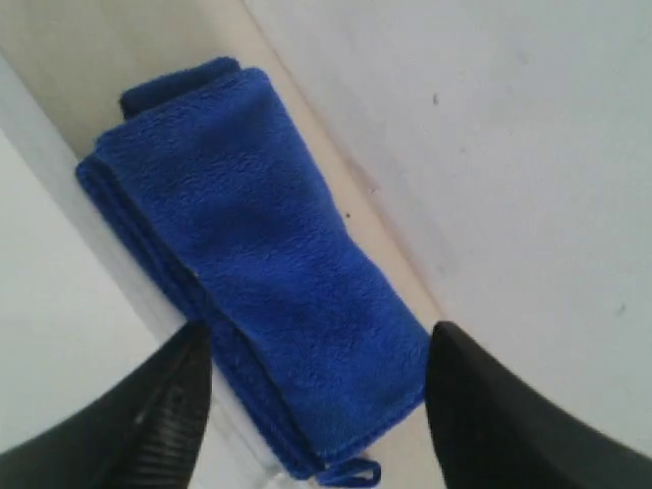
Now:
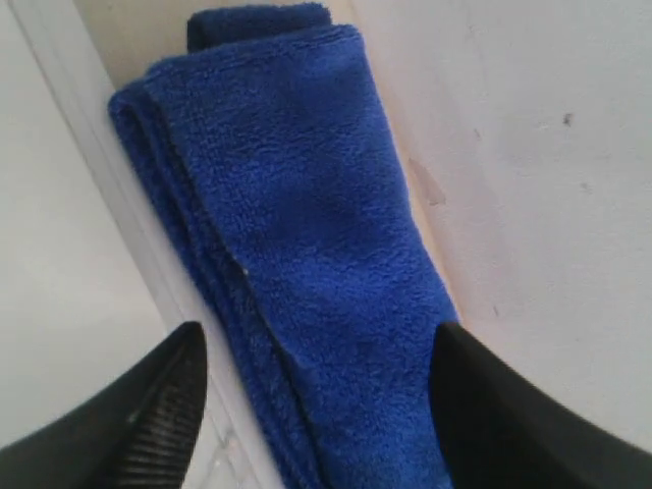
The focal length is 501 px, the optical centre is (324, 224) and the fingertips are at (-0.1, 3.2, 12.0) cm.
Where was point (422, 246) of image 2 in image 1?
[339, 227]
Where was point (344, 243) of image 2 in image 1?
[265, 238]
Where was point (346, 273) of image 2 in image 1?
[270, 260]
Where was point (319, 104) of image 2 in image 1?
[227, 137]
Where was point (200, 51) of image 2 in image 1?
[128, 121]
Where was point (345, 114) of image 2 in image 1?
[251, 139]
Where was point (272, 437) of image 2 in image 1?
[244, 398]
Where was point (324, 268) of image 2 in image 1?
[251, 259]
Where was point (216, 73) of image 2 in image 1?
[139, 135]
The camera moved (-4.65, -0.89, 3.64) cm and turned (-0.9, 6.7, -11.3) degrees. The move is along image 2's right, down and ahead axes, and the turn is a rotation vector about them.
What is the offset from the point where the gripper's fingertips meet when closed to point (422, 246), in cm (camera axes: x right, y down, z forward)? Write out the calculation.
Match in image 1: (339, 227)
Lens distortion: small
With the camera's turn undone = (339, 227) rotated by (0.9, -6.7, 11.3) degrees = (281, 216)
Parallax in x = 281 - 422 = -141 px
Pixels from centre = 281 - 324 = -43 px
Depth = (focal length * move right - pixels from centre * move ahead) / parallax = (501 * (-4.65) - (-43) * 3.64) / (-141) = (-2329.65 - (-156.52)) / (-141) = -2173.13 / (-141) = 15.4 cm
Right of the camera = (x - centre x) * depth / focal length = (422 - 324) * 15.4 / 501 = 3.0 cm
Down from the camera = (y - centre y) * depth / focal length = (246 - 224) * 15.4 / 501 = 0.7 cm
From the fingertips = (right, down, depth) - fingertips = (3.0, 0.7, 15.4) - (-0.1, 3.2, 12.0) = (3.1, -2.5, 3.4) cm
Between the fingers? no
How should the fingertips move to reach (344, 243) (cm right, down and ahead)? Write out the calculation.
Match in image 1: (265, 238)
Lens distortion: small
With the camera's turn undone = (265, 238) rotated by (0.9, -6.7, 11.3) degrees = (204, 212)
Parallax in x = 204 - 344 = -140 px
Pixels from centre = 204 - 324 = -120 px
Depth = (focal length * move right - pixels from centre * move ahead) / parallax = (501 * (-4.65) - (-120) * 3.64) / (-140) = (-2329.65 - (-436.8)) / (-140) = -1892.85 / (-140) = 13.5 cm
Right of the camera = (x - centre x) * depth / focal length = (344 - 324) * 13.5 / 501 = 0.5 cm
Down from the camera = (y - centre y) * depth / focal length = (243 - 224) * 13.5 / 501 = 0.5 cm
From the fingertips = (right, down, depth) - fingertips = (0.5, 0.5, 13.5) - (-0.1, 3.2, 12.0) = (0.6, -2.7, 1.5) cm
Between the fingers? no
